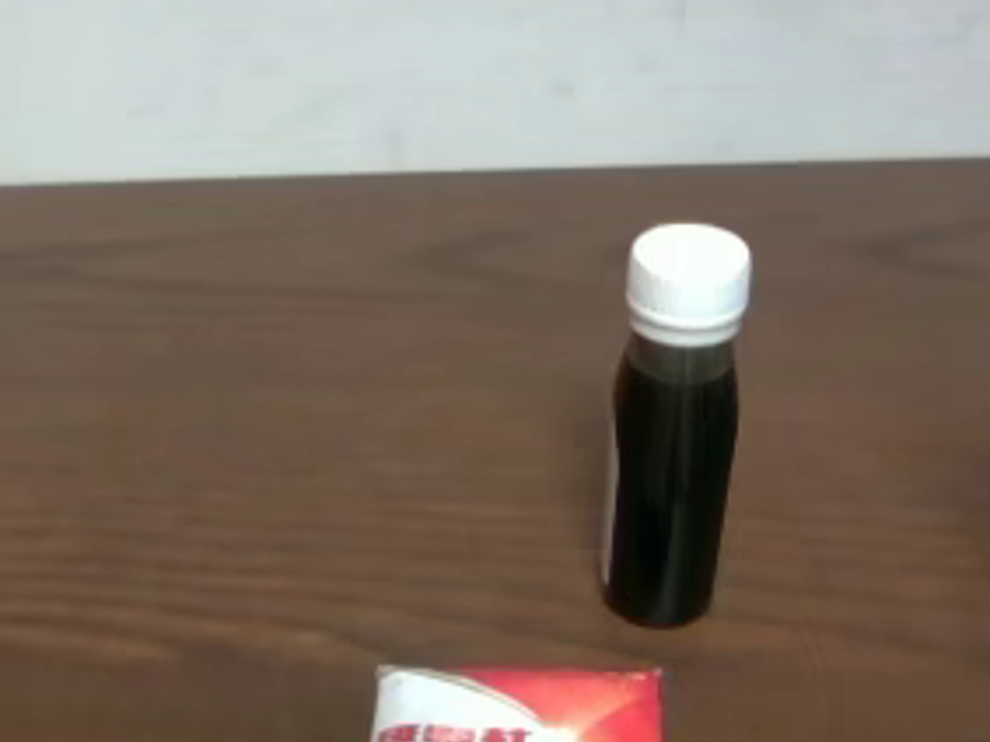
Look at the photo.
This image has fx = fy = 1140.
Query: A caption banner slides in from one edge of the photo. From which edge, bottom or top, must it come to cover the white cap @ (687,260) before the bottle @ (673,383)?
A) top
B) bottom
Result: A) top
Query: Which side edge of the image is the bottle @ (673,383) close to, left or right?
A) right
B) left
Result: A) right
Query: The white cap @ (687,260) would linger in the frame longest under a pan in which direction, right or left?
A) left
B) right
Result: B) right
